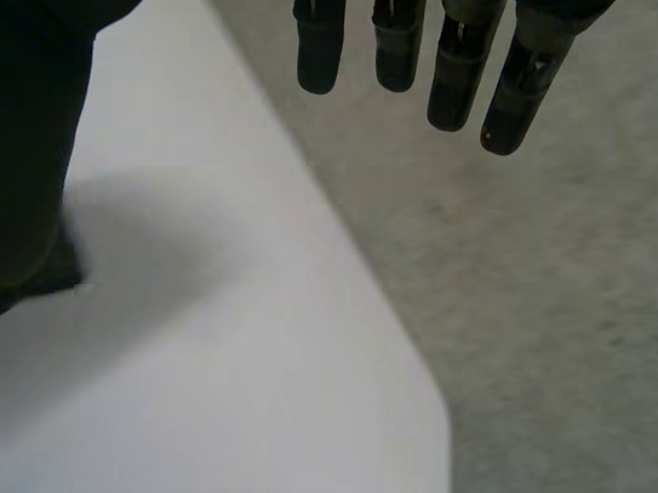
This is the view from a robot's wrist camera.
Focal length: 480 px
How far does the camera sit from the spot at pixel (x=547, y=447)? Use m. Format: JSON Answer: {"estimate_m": 0.613}
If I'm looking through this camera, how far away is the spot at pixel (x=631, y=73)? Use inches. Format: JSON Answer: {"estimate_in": 18.6}
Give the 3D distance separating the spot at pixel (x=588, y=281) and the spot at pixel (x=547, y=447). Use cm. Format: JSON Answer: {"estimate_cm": 23.0}
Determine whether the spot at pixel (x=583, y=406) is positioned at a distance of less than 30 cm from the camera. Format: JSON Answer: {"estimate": false}
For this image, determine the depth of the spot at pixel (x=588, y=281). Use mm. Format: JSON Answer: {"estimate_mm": 541}
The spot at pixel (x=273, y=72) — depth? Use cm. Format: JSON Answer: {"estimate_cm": 55.3}
